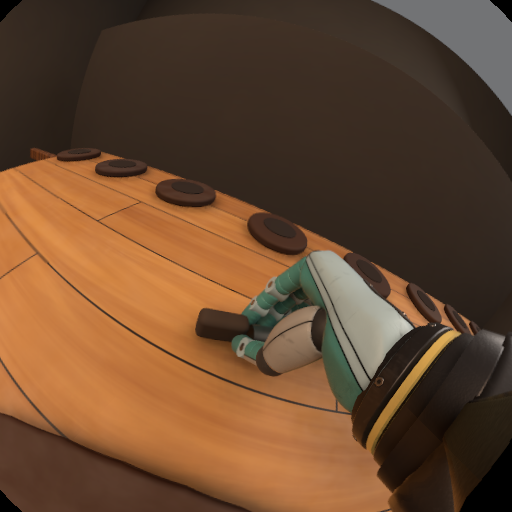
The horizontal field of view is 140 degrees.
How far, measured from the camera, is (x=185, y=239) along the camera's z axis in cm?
29.7

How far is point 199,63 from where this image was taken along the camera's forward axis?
537 mm

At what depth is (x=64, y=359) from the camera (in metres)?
0.098

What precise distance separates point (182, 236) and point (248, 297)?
14.0cm

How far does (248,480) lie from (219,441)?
3.7 centimetres

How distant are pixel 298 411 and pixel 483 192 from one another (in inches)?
42.78

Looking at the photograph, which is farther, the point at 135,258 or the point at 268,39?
the point at 268,39

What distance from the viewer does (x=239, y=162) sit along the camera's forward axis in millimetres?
703

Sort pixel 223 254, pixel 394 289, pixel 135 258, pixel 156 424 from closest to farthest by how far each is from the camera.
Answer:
pixel 156 424, pixel 135 258, pixel 223 254, pixel 394 289

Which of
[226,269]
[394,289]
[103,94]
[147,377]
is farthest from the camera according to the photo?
[103,94]

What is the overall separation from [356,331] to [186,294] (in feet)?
0.597

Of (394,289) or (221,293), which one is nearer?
(221,293)

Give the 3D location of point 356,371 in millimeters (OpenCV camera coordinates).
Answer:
(35, 41, 60)

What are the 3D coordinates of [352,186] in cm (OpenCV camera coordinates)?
(33.9, -24.4, 65.4)

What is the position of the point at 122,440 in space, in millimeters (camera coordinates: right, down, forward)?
(-87, 120, 77)

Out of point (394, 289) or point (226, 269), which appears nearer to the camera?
point (226, 269)

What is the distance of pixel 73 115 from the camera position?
1.073m

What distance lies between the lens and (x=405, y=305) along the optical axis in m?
0.390

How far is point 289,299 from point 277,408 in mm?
98

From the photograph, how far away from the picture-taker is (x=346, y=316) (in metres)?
0.078

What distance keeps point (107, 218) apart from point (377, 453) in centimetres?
37.1

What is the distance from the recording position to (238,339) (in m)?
0.163

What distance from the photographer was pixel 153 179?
0.462 meters
